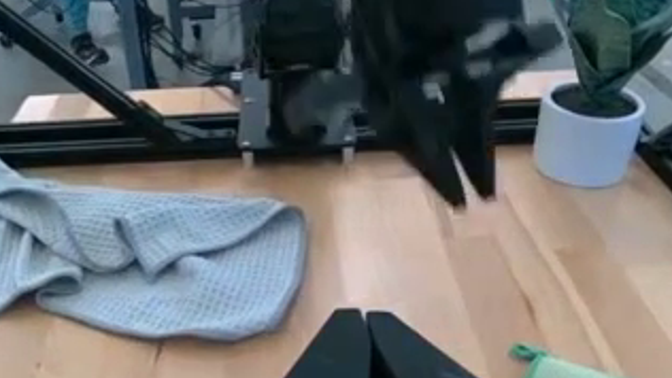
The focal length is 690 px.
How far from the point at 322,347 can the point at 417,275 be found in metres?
0.50

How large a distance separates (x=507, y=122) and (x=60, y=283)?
0.50 meters

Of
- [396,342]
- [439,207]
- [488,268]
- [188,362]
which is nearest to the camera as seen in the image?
[396,342]

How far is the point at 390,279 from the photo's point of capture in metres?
0.58

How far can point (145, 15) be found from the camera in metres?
2.03

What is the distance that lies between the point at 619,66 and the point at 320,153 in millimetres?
309

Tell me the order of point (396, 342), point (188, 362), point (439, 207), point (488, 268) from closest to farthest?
point (396, 342), point (188, 362), point (488, 268), point (439, 207)

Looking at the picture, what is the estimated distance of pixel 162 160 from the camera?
75.5 cm

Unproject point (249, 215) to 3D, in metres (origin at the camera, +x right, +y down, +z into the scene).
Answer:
(-0.081, 0.025, 0.639)

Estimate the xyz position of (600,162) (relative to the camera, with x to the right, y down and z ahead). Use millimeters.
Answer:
(259, -25, 696)

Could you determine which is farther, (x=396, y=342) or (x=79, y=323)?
(x=79, y=323)

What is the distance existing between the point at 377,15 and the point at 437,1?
1.44 inches

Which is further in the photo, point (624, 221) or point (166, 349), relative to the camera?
point (624, 221)

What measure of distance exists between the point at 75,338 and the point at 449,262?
0.32 m

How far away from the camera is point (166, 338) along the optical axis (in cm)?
51.7

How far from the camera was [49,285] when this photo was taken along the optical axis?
1.844ft

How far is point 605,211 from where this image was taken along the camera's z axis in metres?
0.67

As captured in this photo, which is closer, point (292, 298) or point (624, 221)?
point (292, 298)

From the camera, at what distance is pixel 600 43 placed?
0.64m

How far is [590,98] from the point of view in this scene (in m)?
0.69

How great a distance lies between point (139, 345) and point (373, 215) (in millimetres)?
256

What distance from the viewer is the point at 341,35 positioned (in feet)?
2.26

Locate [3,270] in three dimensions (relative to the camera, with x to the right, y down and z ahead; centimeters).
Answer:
(-28.8, 7.1, 57.7)
